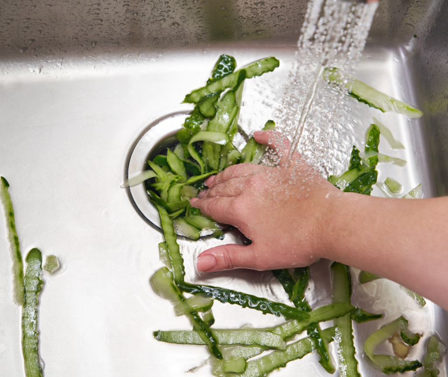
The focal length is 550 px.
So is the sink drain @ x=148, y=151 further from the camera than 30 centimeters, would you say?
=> yes
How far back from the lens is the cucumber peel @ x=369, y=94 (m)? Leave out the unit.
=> 0.523
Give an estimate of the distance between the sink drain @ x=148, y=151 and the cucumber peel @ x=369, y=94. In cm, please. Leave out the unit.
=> 21.3
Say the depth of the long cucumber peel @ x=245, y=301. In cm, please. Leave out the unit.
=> 46.2
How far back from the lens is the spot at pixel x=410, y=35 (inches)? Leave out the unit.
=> 21.2
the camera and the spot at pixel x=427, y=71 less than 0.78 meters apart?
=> yes
